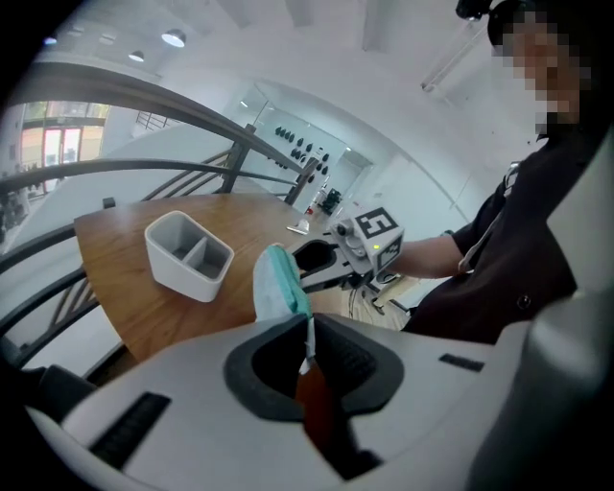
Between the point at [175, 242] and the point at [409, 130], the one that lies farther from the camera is the point at [409, 130].
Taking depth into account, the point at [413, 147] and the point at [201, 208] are 8.6 ft apart.
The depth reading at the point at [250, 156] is 12.4 ft.
